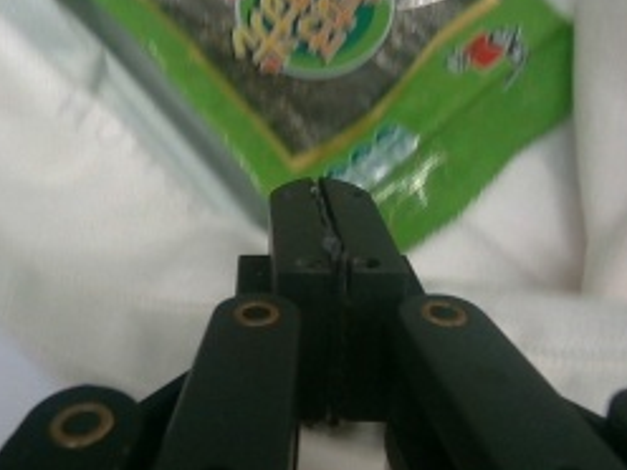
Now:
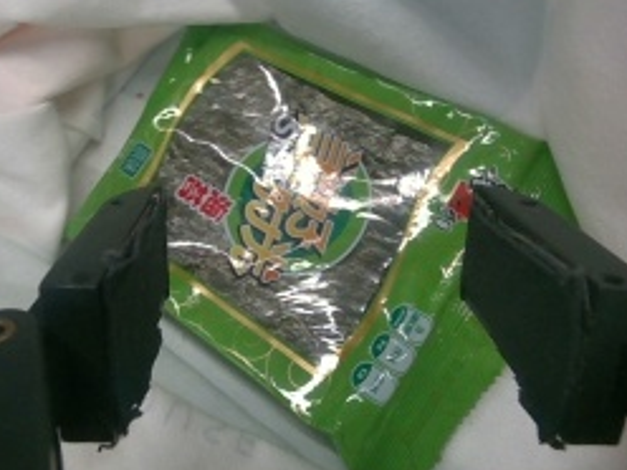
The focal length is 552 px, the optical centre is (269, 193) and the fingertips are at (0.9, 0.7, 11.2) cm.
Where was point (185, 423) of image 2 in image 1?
[132, 152]
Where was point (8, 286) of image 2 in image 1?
out of view
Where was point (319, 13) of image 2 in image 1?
out of view
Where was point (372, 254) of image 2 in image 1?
[376, 73]
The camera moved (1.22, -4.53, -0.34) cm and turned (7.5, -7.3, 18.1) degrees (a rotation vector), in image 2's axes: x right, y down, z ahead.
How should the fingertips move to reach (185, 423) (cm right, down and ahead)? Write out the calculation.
Same point in image 1: (132, 152)
Lens distortion: small
Without the rotation = (132, 152) rotated by (-7.5, 7.3, -18.1) degrees = (209, 256)
Disparity in y = 256 - 423 = -167 px
Pixels from centre = 256 - 193 = 63 px
Depth = (focal length × move down - pixels from centre × move ahead) / disparity = (552 × (-4.53) - 63 × (-0.34)) / (-167) = (-2500.56 - (-21.42)) / (-167) = -2479.14 / (-167) = 14.8 cm
Right of the camera = (x - centre x) × depth / focal length = (185 - 269) × 14.8 / 552 = -2.3 cm
Down from the camera = (y - centre y) × depth / focal length = (423 - 193) × 14.8 / 552 = 6.2 cm
From the fingertips = (right, down, depth) - fingertips = (-2.3, 6.2, 14.8) - (0.9, 0.7, 11.2) = (-3.2, 5.5, 3.6) cm
Between the fingers? no
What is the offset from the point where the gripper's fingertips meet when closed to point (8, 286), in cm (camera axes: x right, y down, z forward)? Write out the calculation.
Same point in image 1: out of view, so can't triangulate
Depth ≈ 17.6 cm
Right of the camera = (x - centre x) × depth / focal length = (8 - 269) × 17.6 / 552 = -8.3 cm
Down from the camera = (y - centre y) × depth / focal length = (286 - 193) × 17.6 / 552 = 3.0 cm
From the fingertips = (right, down, depth) - fingertips = (-8.3, 3.0, 17.6) - (0.9, 0.7, 11.2) = (-9.2, 2.3, 6.4) cm
Between the fingers? no
